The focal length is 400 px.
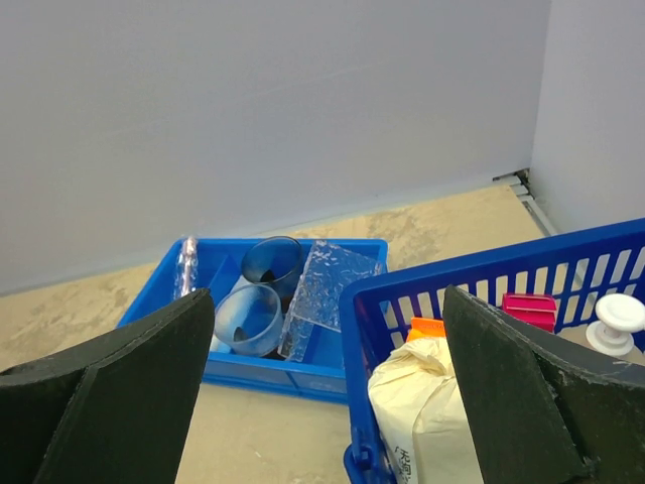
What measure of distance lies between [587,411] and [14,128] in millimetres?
781

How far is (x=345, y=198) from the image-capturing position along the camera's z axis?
722 mm

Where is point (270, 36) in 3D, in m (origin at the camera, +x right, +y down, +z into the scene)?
(-0.082, -0.287, 0.535)

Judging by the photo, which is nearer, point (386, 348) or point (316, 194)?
point (386, 348)

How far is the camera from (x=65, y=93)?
0.570m

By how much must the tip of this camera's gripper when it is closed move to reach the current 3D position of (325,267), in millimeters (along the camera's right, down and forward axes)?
(-5, 3, 275)

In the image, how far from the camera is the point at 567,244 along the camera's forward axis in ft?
1.036

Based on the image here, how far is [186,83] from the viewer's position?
570 millimetres

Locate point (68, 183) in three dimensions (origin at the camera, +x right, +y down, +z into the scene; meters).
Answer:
(-0.448, -0.111, 0.670)

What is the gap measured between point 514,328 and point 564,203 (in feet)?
1.961

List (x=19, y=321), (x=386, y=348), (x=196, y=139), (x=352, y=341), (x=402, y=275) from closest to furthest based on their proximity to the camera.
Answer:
1. (x=352, y=341)
2. (x=402, y=275)
3. (x=386, y=348)
4. (x=196, y=139)
5. (x=19, y=321)

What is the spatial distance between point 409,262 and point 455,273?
27.9cm

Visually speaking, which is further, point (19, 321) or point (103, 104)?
point (19, 321)

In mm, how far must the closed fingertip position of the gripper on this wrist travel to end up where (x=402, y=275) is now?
188

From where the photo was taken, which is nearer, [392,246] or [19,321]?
[392,246]

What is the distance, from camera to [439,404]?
0.222 meters

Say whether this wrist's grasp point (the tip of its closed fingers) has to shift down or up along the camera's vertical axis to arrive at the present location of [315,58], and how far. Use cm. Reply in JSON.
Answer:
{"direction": "up", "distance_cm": 28.5}

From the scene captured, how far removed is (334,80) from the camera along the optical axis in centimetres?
57.9

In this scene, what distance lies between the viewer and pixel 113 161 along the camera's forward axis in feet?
2.129

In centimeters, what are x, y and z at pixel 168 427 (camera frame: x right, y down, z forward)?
(-4.4, 4.9, 10.8)

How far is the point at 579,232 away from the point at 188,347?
12.89 inches

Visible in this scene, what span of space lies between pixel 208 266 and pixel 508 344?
0.580 metres

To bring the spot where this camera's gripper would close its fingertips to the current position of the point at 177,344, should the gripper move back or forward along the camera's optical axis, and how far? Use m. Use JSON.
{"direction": "back", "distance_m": 0.036}

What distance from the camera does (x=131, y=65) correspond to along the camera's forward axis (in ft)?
1.801

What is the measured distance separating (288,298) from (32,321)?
0.535 meters

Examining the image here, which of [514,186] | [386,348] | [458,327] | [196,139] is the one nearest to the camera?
[458,327]

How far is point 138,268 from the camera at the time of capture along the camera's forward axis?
750 millimetres
